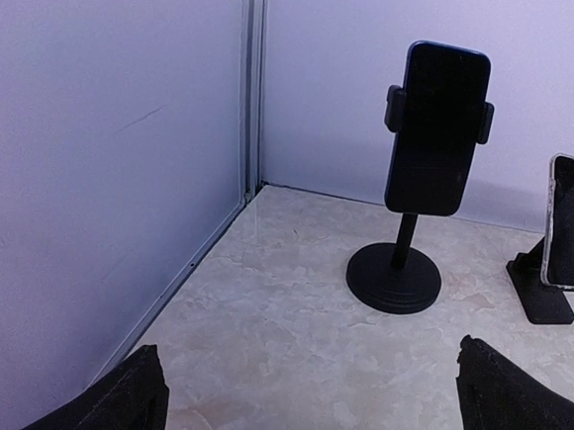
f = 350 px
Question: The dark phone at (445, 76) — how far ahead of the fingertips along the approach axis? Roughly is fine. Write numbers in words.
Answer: one hundred ninety-seven millimetres

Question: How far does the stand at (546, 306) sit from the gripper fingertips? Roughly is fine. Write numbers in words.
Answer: three hundred eighty-five millimetres

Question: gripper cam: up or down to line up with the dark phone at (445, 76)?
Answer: up

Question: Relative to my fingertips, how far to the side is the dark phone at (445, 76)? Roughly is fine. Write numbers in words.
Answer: one hundred seven millimetres to the right

